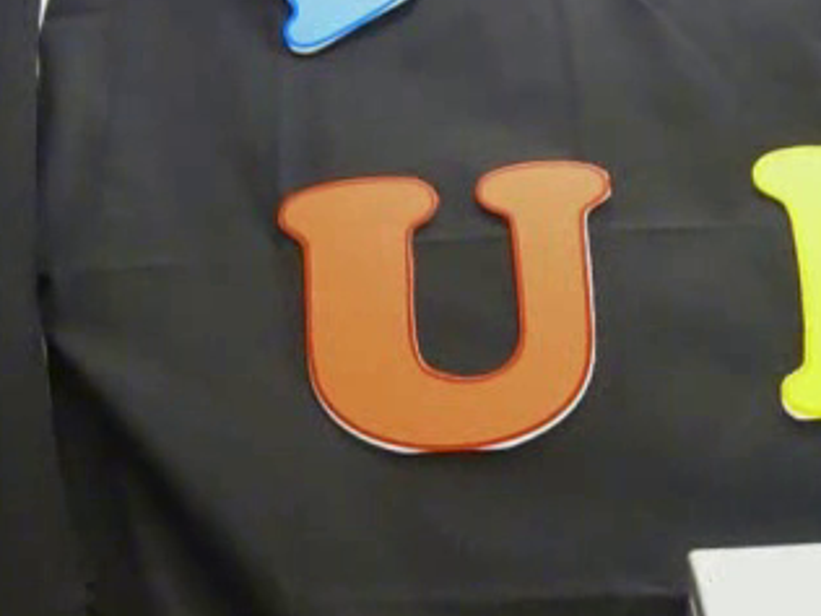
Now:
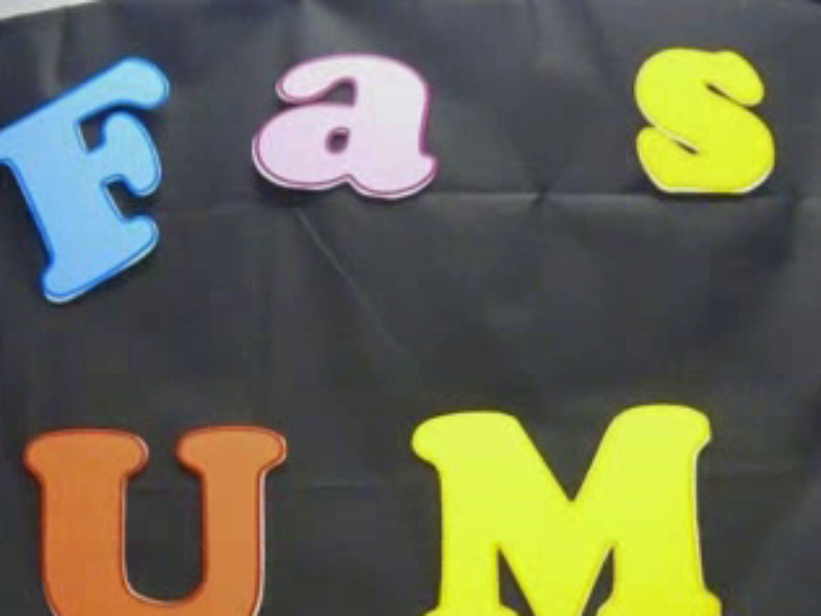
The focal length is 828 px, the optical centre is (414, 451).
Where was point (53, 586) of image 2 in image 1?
[322, 369]
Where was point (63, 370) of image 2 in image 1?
[319, 120]
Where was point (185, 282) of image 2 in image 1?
[461, 21]
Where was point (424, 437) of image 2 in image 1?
[766, 172]
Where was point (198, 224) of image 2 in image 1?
out of view
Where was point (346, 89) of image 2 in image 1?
out of view
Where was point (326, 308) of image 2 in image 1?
[635, 42]
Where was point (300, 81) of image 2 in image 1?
out of view
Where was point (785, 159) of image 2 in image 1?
out of view
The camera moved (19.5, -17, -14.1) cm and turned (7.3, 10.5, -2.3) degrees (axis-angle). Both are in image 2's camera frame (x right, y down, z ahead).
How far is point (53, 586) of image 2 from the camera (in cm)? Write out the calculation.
In image 1: (322, 369)
Lens distortion: too large to triangulate
Depth by eye ~ 86.5 cm
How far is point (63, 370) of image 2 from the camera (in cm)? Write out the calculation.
In image 1: (319, 120)
Lens distortion: too large to triangulate
Depth by eye ~ 90.2 cm
